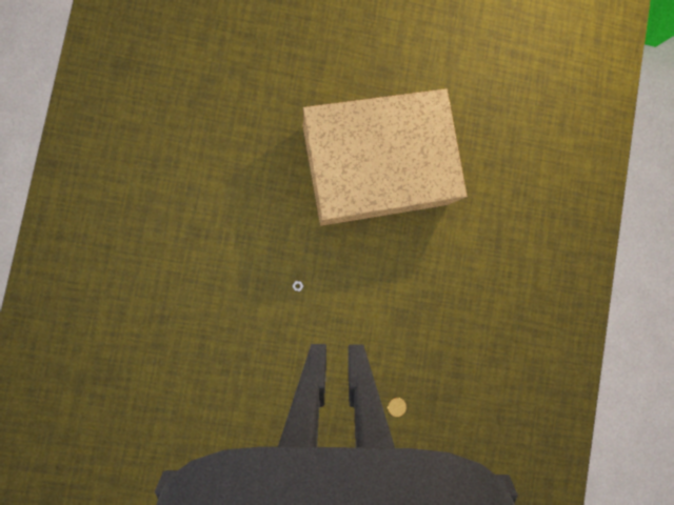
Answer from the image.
From the lens, point (106,63) is about 380 millimetres away.
From where the picture was taken, the coin at pixel (397,406) is about 392 millimetres away.
The distance between the camera and point (337,145) comes out to 350 millimetres.
Relative to the camera, the box at pixel (382,156) sits at a depth of 354 millimetres.
Judging by eye, point (55,238) is 367 millimetres from the camera.
